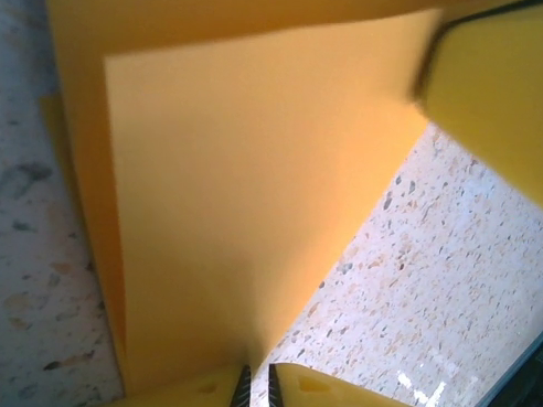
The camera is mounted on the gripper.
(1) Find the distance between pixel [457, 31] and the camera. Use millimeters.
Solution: 69 millimeters
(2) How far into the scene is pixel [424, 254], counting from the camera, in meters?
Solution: 0.131 meters
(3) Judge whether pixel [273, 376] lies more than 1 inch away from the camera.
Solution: yes
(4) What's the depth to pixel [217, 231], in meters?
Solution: 0.069 meters
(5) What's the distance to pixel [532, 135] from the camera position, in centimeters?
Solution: 6.3 centimeters
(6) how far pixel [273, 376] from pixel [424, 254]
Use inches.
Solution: 2.7 inches
